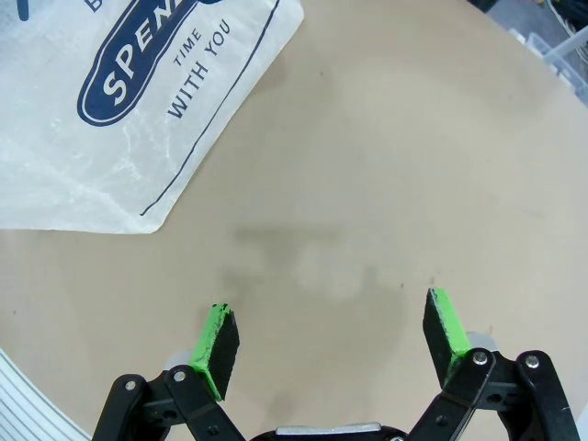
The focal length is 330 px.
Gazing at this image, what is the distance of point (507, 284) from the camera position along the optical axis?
0.889ft

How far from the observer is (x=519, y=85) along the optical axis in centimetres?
31.1

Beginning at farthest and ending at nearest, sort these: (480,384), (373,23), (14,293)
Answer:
(373,23)
(14,293)
(480,384)

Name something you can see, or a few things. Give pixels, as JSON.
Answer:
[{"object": "bag", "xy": [120, 120]}]

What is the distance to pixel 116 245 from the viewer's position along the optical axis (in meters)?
0.234

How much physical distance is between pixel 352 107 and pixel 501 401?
251 mm

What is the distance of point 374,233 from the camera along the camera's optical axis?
0.260 m

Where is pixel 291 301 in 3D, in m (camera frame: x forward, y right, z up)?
(0.244, -0.006, -0.057)

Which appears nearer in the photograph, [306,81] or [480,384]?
[480,384]

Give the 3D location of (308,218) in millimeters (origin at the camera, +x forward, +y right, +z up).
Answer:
(256, 7, 6)

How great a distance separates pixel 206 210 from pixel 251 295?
0.072 metres

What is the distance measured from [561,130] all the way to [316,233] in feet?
1.132

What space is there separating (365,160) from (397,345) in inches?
6.06

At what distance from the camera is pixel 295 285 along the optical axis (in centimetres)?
24.6

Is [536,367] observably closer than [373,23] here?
Yes

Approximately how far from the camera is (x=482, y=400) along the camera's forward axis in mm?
83

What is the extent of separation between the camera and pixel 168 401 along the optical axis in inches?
3.34

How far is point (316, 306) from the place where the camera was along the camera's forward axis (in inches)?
9.68
